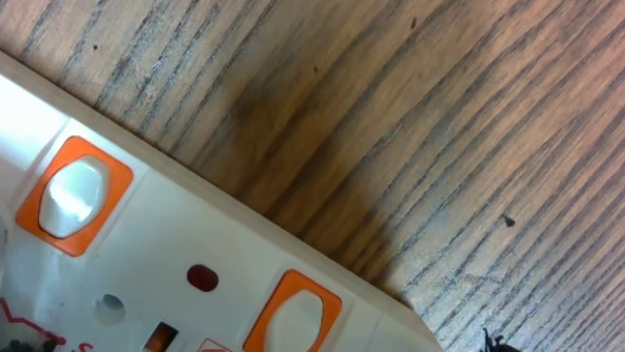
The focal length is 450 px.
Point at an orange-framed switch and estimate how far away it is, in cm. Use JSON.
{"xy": [84, 166], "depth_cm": 9.5}
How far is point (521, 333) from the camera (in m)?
0.130
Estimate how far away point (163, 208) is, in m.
0.098
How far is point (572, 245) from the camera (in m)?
0.123
